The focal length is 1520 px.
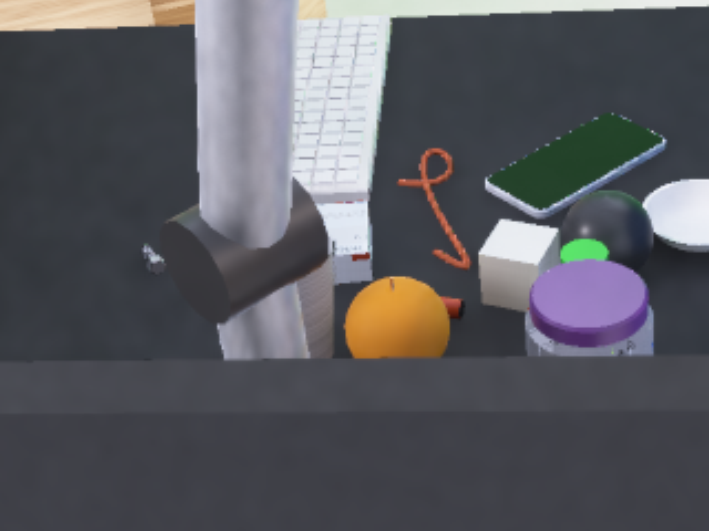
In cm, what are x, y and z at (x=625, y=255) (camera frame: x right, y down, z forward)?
(19.2, -0.7, 106.4)

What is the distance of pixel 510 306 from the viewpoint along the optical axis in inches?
42.89

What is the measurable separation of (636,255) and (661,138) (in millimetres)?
200

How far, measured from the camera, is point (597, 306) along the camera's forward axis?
89.1 cm

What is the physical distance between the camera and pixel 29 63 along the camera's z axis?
1481 mm

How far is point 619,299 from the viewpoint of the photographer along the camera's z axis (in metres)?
0.894

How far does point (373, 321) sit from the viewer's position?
1.005m

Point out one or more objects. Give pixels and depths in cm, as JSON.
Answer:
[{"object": "block", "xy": [515, 262], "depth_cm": 106.3}, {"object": "phone", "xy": [574, 164], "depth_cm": 121.8}, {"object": "bowl", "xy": [701, 213], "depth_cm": 115.2}]

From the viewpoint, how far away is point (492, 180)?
1213 millimetres

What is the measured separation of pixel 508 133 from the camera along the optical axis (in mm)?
1282

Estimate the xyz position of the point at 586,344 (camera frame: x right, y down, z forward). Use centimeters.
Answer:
(13.5, 4.6, 88.1)

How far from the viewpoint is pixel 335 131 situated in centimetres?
128.3
